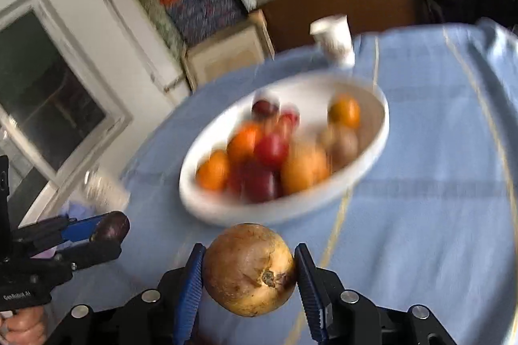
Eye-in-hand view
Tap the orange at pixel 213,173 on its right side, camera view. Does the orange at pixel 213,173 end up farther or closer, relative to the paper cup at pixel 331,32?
Farther.

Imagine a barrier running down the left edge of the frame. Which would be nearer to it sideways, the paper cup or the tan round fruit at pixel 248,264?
The tan round fruit.

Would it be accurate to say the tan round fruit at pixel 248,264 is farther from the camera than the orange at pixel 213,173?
No.

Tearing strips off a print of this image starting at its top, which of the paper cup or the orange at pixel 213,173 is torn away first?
The paper cup.

